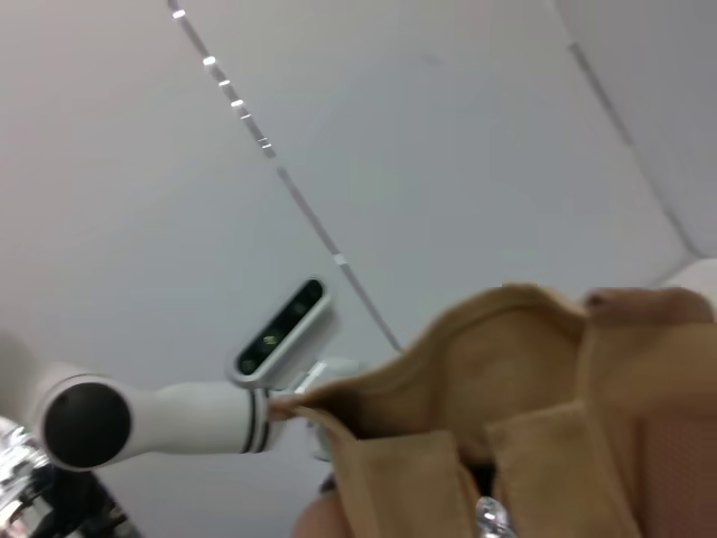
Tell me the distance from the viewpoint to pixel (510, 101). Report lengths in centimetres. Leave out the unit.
90.8
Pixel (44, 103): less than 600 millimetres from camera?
no
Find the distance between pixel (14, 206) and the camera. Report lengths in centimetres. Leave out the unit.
80.8
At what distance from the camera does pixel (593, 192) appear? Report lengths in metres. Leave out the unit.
0.938
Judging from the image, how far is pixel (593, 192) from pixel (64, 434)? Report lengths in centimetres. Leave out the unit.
72.6
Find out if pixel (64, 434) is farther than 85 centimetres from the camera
no
